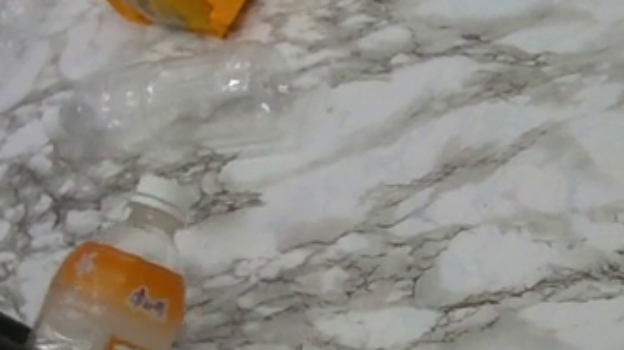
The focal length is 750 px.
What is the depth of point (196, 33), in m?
0.627
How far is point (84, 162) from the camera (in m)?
0.602
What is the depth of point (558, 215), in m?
0.412
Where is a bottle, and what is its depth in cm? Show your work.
Pixel: (117, 295)
Edge pixels: (73, 251), (183, 304)
Span in the image = √((183 − 73)² + (304 − 251)²) = 122 px
Real span ≈ 5.9 cm
Depth = focal length × real span ÷ span in the image = 750 × 5.9 ÷ 122 = 36.3 cm
